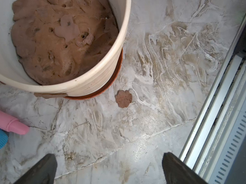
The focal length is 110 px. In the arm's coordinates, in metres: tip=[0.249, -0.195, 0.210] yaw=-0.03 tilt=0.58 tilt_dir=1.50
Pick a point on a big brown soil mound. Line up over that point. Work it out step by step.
Big brown soil mound: pixel (62, 38)
Where the gripper would land: (108, 124)
Gap right in the image ~ -0.075 m
Gap up in the image ~ 0.147 m
Image right, in the arm's axes = (cos(yaw), sin(yaw)) = (cos(-0.03), sin(-0.03)) = (1.000, -0.030)
Image up, in the arm's axes = (-sin(yaw), cos(yaw)) = (0.030, 1.000)
Move = gap right * image right + gap up * image up = -0.075 * (1.000, -0.030) + 0.147 * (0.030, 1.000) = (-0.071, 0.149) m
New position = tip + move = (0.249, -0.195) + (-0.071, 0.149) = (0.178, -0.046) m
Length of the move = sqrt((-0.071)**2 + 0.149**2) = 0.165 m
Lined up already (within 0.02 m)? 0.165 >= 0.02, so no
